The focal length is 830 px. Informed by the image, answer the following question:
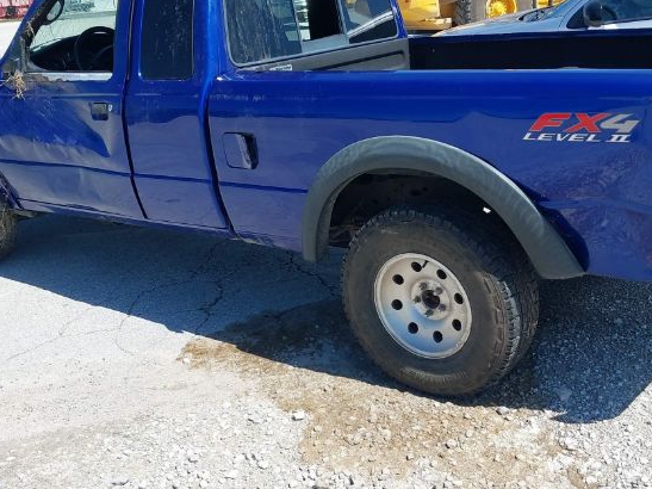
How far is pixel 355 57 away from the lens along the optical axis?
15.3ft

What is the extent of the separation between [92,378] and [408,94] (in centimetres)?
213

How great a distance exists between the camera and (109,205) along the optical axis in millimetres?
4666

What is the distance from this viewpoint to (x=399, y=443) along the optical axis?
3.36 metres

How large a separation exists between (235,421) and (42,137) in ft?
7.17

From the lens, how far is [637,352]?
12.6 feet

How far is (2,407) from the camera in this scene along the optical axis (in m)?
3.98

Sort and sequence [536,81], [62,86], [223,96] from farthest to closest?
[62,86] > [223,96] > [536,81]

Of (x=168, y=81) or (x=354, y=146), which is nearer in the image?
(x=354, y=146)

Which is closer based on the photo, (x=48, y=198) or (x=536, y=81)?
(x=536, y=81)

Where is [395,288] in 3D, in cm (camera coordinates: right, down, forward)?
(30, 19, 362)

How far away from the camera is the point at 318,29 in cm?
445

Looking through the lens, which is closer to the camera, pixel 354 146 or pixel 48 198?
pixel 354 146

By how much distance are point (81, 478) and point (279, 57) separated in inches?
85.2

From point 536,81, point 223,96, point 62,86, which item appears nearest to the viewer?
point 536,81

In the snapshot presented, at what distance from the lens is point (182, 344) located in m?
4.42

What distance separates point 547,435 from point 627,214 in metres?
0.97

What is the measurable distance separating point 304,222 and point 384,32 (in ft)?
5.81

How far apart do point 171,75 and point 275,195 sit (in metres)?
0.82

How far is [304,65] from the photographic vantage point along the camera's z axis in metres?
4.27

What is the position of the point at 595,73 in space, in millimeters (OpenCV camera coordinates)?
(942, -598, 2879)

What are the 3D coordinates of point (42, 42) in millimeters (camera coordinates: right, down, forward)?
(-1667, -1188, 4882)

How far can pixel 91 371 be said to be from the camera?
423 cm
